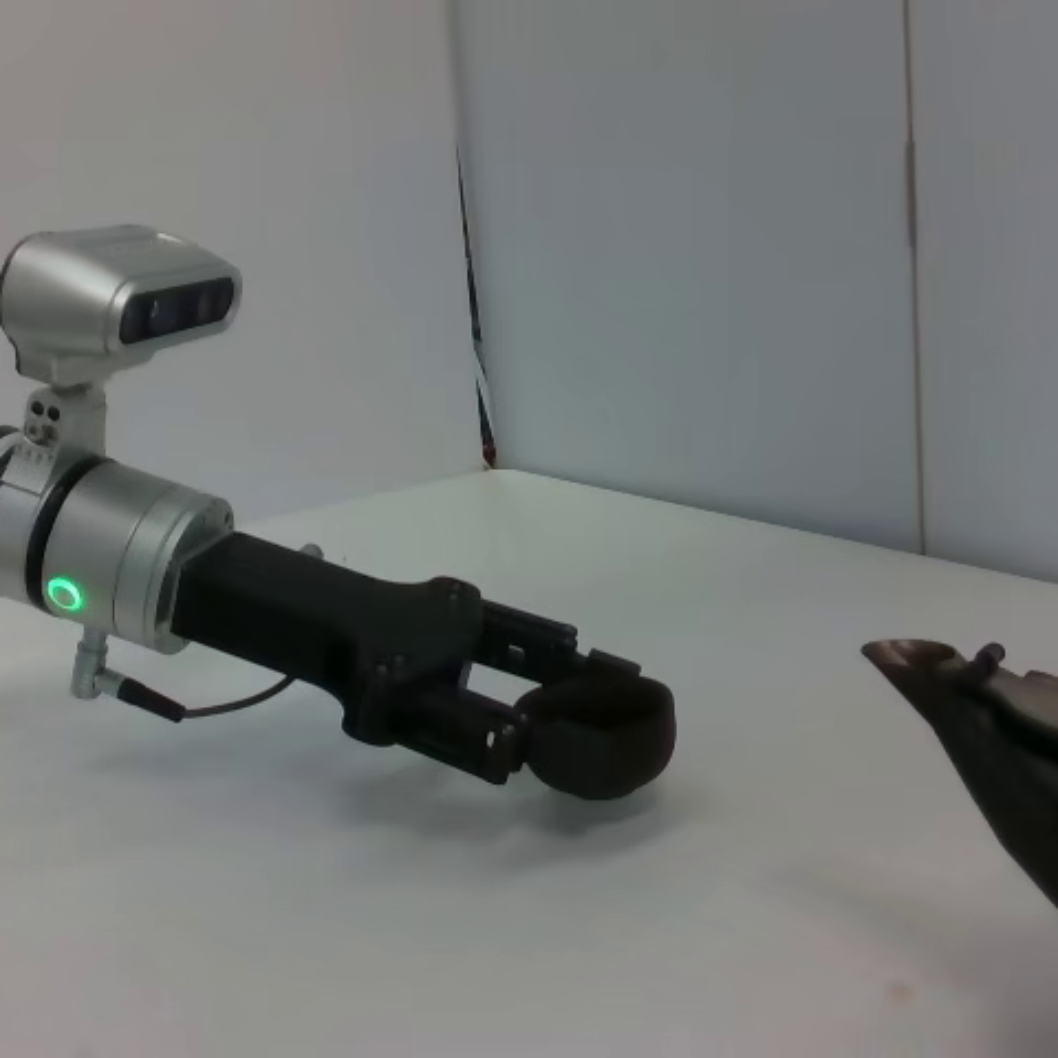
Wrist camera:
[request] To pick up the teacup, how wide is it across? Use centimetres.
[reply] Approximately 5.3 centimeters
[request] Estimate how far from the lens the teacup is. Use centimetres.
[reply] Approximately 40.8 centimeters
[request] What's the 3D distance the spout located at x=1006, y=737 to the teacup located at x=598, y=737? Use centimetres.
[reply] Approximately 13.7 centimeters
